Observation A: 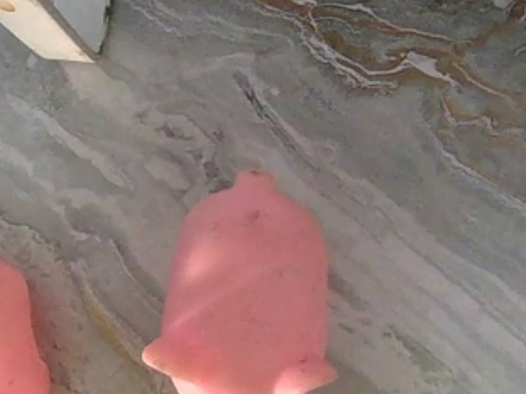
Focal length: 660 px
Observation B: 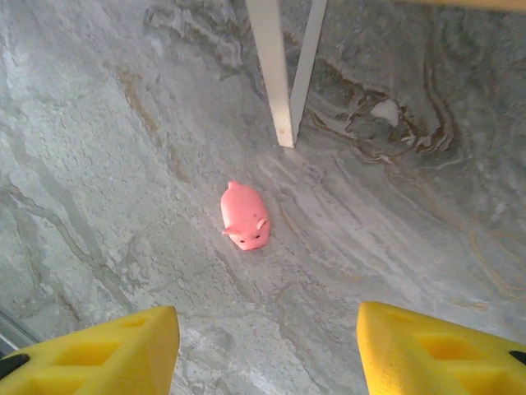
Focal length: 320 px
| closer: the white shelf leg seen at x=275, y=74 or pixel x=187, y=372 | white shelf leg seen at x=275, y=74 |
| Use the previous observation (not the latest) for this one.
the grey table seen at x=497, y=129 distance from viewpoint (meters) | 0.140 |
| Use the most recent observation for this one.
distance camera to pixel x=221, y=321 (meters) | 0.237 |
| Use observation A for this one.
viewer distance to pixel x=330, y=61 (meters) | 0.141 |
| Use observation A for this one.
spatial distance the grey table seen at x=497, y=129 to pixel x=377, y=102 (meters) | 0.025 |
